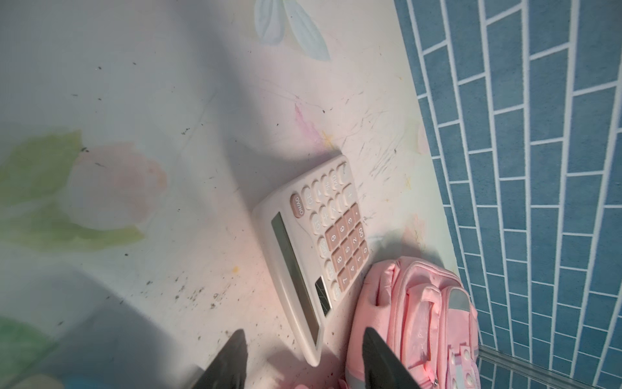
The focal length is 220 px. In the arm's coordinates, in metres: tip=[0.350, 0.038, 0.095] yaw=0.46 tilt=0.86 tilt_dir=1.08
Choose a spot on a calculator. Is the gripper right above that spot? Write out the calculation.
Calculator: pixel (307, 220)
Where the gripper would land: (218, 289)
Gap right in the picture ≈ 0.061 m
Gap up in the picture ≈ 0.044 m
Picture right, in the arm's axes = (cos(yaw), sin(yaw)) = (cos(0.46), sin(0.46)) = (0.896, 0.444)
Picture up, in the arm's axes = (-sin(yaw), cos(yaw)) = (-0.444, 0.896)
Move = gap right × picture right + gap up × picture up = 0.061 × (0.896, 0.444) + 0.044 × (-0.444, 0.896) = (0.035, 0.067) m
Goal = tip + move = (0.350, 0.038) + (0.035, 0.067) = (0.385, 0.105) m
Length of the move = √(0.035² + 0.067²) = 0.076 m
Lined up (within 0.02 m)? 0.076 ≥ 0.02, so no
